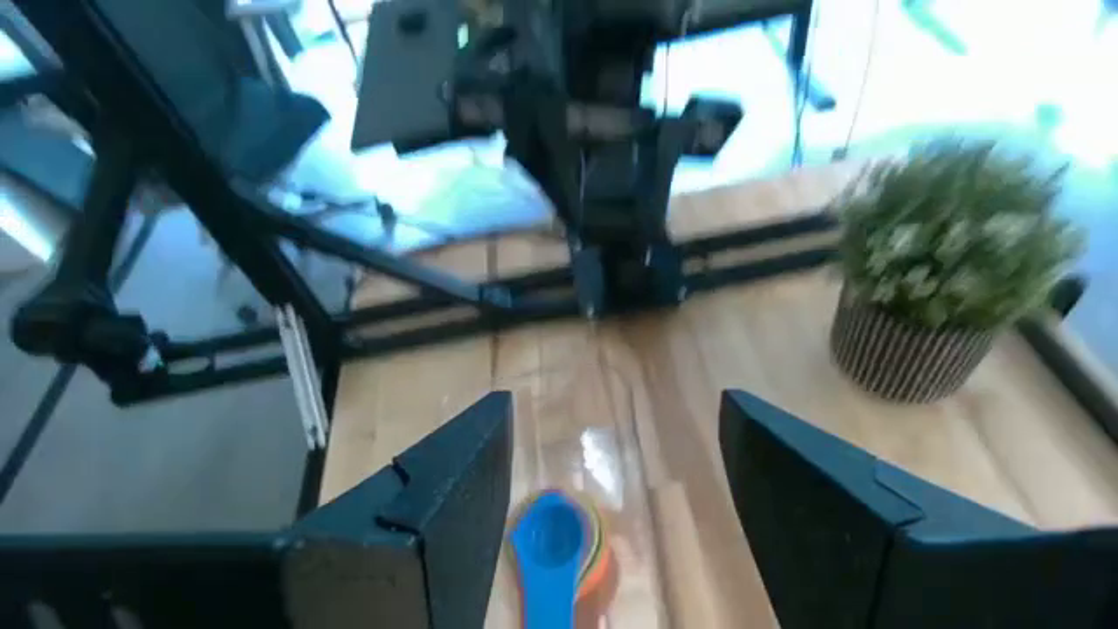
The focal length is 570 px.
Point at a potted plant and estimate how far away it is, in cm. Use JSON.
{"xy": [961, 245], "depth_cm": 39.4}
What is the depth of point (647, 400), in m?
0.588
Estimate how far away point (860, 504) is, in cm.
6.5
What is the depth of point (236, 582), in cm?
3.5
